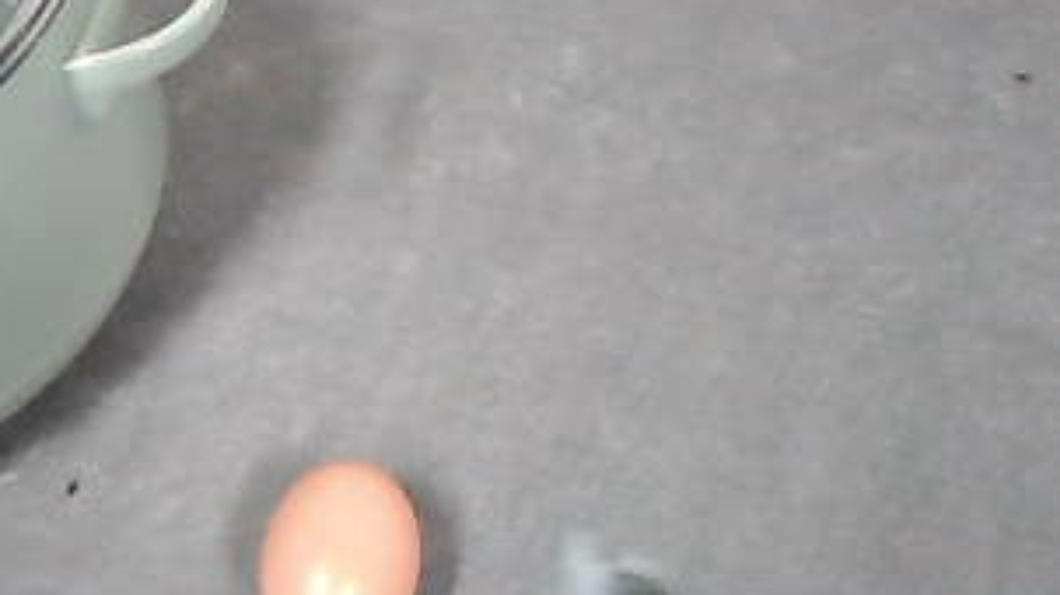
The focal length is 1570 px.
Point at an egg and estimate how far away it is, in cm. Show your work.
Pixel: (344, 547)
Edges: (260, 567), (421, 567)
Size in the image = 421 - 260 = 161 px
Actual size: about 4.3 cm
Depth = focal length * actual size / size in the image = 1570 * 4.3 / 161 = 41.9 cm
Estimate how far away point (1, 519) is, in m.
0.465
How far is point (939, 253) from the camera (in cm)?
49.4
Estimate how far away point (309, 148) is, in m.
0.541
